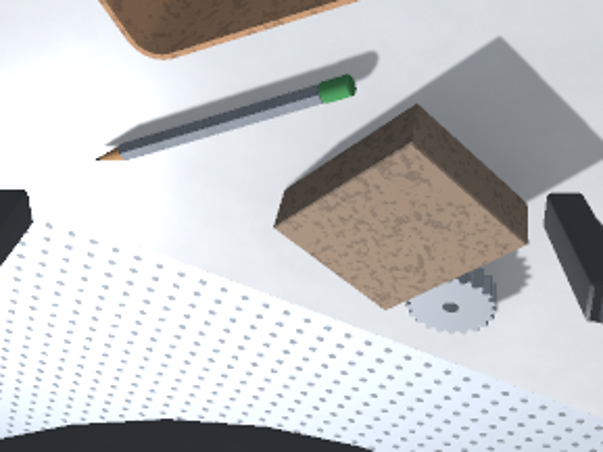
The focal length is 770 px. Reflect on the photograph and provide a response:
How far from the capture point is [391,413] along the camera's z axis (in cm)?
230.3

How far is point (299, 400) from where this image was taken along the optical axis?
7.714ft

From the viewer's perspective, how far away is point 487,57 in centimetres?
30.7

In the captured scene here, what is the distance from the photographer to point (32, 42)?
351 mm

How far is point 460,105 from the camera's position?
1.078 feet

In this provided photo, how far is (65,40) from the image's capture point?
13.61 inches
